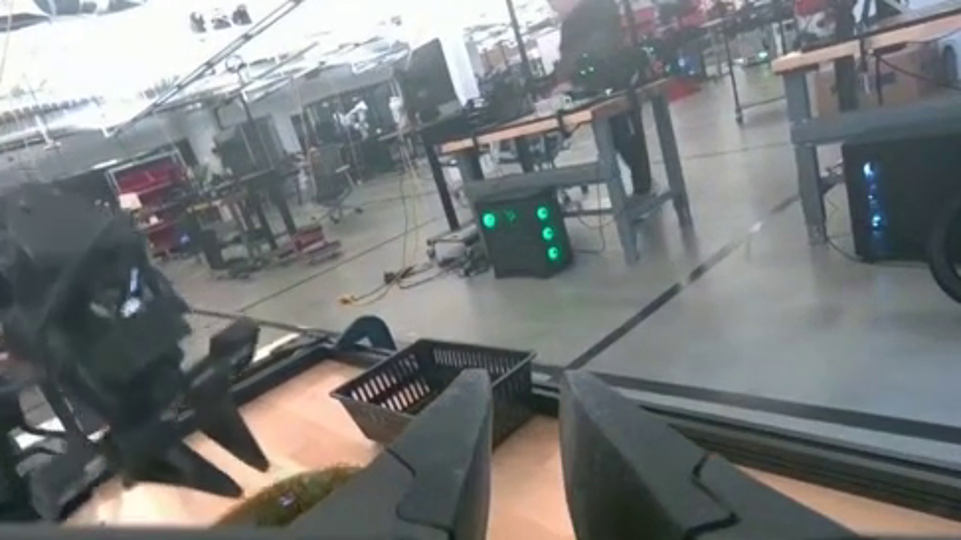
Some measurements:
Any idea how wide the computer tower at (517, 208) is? Around 1.8 ft.
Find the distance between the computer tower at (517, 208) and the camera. Around 12.5 ft.
